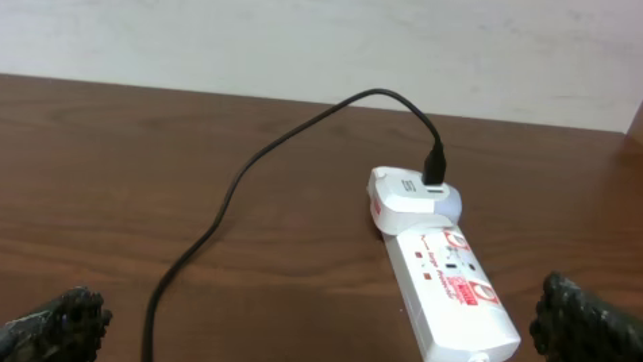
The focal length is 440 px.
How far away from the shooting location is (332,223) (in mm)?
394

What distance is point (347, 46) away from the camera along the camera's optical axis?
1.924 feet

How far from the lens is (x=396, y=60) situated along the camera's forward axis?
0.603 metres

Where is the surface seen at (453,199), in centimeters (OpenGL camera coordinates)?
(10.5, -1.4, -35.4)

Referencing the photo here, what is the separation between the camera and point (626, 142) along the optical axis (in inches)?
25.62

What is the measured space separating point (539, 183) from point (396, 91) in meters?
0.227

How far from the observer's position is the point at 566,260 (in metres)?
0.399

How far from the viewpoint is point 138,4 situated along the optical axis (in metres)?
0.529

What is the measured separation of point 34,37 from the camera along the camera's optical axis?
0.537 metres

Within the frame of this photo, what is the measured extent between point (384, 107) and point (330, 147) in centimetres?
16.3

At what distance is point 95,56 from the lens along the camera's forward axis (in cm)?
55.7

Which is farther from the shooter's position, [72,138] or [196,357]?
[72,138]

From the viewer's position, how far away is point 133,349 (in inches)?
10.38

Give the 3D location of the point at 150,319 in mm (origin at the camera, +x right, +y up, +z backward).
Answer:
(-111, -89, -282)

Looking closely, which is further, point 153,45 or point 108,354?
point 153,45

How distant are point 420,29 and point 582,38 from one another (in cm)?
23.4

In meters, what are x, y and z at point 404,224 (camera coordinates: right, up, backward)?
(0.065, -0.034, -0.349)

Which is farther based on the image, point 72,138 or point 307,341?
point 72,138

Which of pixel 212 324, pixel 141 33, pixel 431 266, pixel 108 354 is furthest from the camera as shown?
pixel 141 33

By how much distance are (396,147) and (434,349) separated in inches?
11.73

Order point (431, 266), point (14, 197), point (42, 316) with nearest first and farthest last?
point (42, 316), point (431, 266), point (14, 197)

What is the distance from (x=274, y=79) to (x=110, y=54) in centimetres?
21.9

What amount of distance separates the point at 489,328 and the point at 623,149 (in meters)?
0.490
